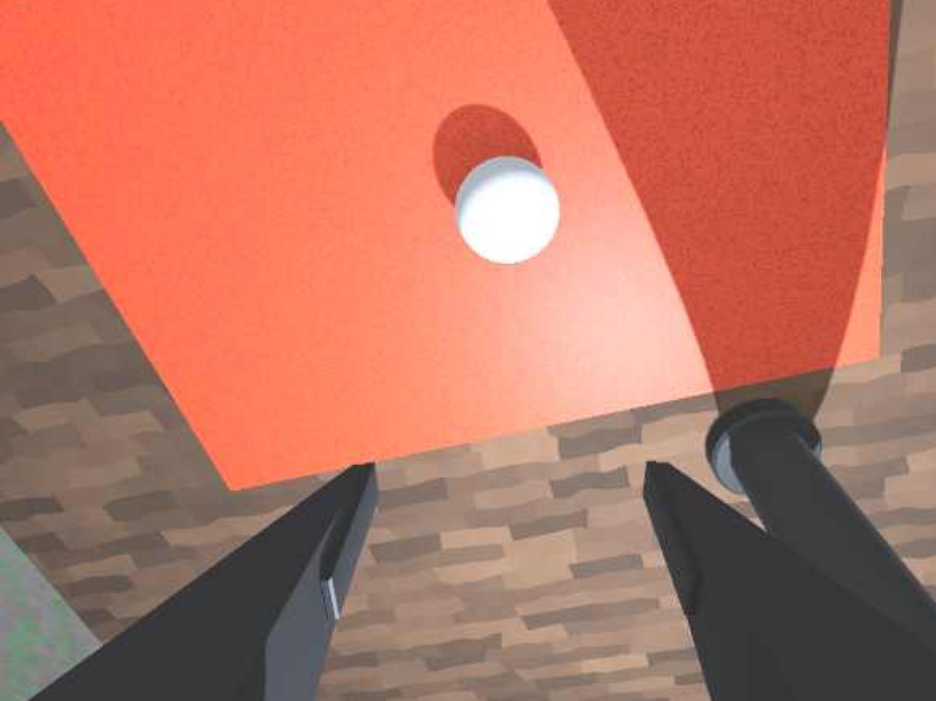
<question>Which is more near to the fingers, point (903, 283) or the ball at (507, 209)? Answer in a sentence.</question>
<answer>Comparing distances from the fingertips to point (903, 283) and to the ball at (507, 209), the shorter one belongs to the ball at (507, 209).</answer>
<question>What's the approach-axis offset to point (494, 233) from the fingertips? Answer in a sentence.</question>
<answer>The approach depth from the fingertips to point (494, 233) is about 19.4 centimeters.</answer>
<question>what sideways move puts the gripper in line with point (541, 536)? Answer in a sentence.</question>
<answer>To line the gripper up with point (541, 536), it needs to move 3.0 centimeters right.</answer>
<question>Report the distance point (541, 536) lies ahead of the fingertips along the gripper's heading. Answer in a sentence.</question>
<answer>Ignoring sideways offset, point (541, 536) is ahead of the fingertips along the approach axis by 26.3 centimeters.</answer>
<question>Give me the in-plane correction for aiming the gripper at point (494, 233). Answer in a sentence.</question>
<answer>You point straight at point (494, 233) after moving 0.8 centimeters left and 1.7 centimeters up.</answer>
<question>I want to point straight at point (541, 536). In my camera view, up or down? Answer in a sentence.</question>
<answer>For pointing at point (541, 536), the required shift in the wrist image is down.</answer>
